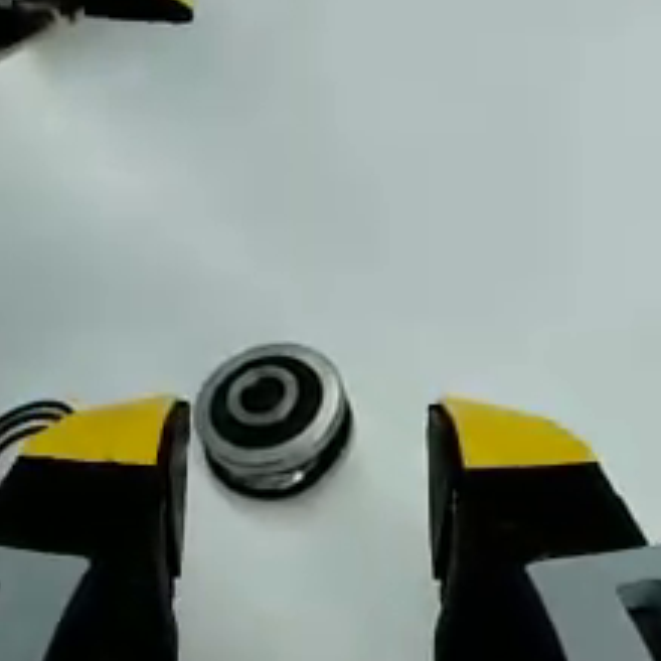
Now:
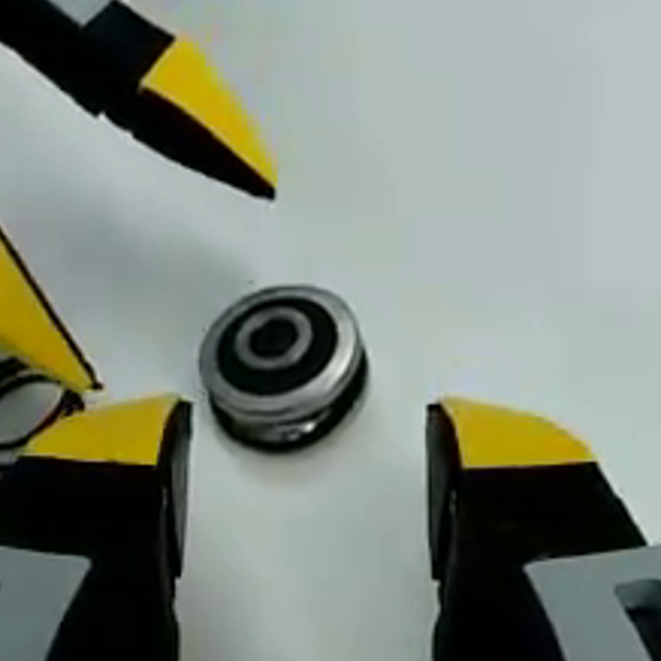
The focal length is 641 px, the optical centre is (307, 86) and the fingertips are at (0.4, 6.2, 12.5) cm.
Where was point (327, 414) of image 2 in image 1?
[315, 464]
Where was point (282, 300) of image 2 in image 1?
[269, 359]
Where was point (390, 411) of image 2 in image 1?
[374, 462]
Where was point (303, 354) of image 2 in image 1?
[290, 410]
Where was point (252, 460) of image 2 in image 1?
[245, 505]
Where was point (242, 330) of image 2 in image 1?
[233, 388]
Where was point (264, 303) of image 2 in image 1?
[252, 361]
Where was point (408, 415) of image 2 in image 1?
[393, 455]
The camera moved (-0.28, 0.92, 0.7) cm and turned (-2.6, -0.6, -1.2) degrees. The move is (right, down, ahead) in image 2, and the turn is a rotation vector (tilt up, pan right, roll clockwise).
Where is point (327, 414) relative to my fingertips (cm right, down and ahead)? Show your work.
Same point in image 1: (315, 464)
Lens distortion: too large to triangulate
Depth ≈ 14.0 cm
Right of the camera ≈ 0.5 cm
Down from the camera ≈ 7.9 cm
From the fingertips = (right, down, depth) - fingertips = (0.5, 7.9, 14.0) - (0.4, 6.2, 12.5) = (0.1, 1.7, 1.5) cm
Is that point where the fingertips would close? maybe
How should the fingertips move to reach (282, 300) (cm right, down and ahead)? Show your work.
Same point in image 1: (269, 359)
Lens distortion: too large to triangulate
Depth ≈ 16.4 cm
Right of the camera ≈ -0.7 cm
Down from the camera ≈ 5.7 cm
From the fingertips = (right, down, depth) - fingertips = (-0.7, 5.7, 16.4) - (0.4, 6.2, 12.5) = (-1.1, -0.5, 3.9) cm
Is that point where the fingertips would close? no
